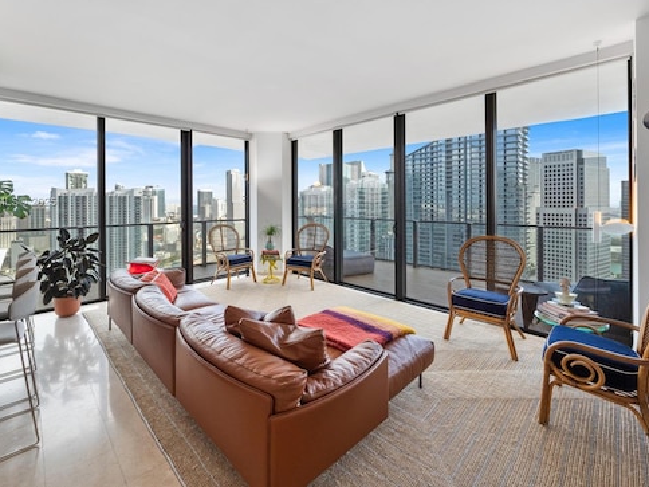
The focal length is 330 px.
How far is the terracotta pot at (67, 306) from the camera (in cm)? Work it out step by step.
Edge pixels: (53, 307), (80, 307)
Real size ~ 32.6 cm
Size in the image = 80 - 53 = 27 px
Distance = focal length * real size / size in the image = 330 * 32.6 / 27 = 398.4 cm
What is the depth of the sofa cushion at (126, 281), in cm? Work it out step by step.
Edge pixels: (109, 274), (145, 284)
Real size ~ 34.8 cm
Size in the image = sqrt((145 - 109)**2 + (284 - 274)**2) = 37 px
Distance = focal length * real size / size in the image = 330 * 34.8 / 37 = 310.4 cm
